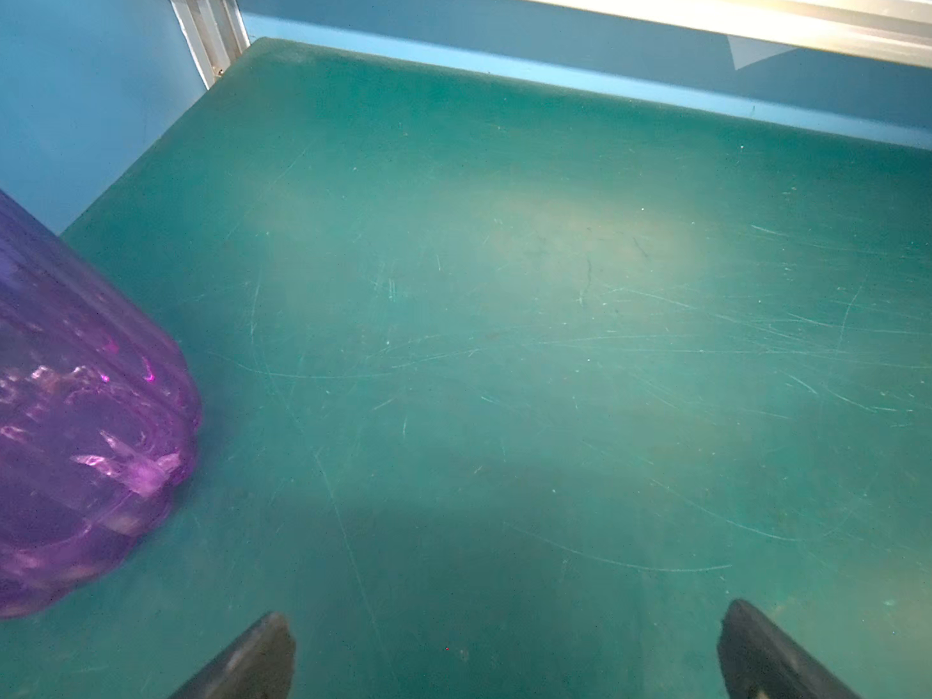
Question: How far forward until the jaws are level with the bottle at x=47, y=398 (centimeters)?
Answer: 3.1

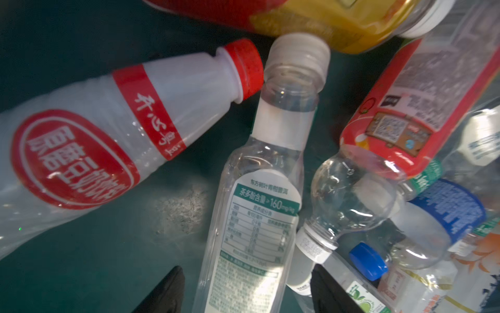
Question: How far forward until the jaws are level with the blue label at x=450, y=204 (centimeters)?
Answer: 6.5

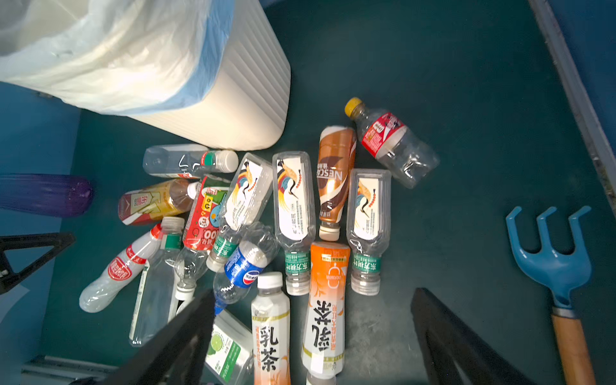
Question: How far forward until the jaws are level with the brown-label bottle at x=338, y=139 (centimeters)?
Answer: 25.3

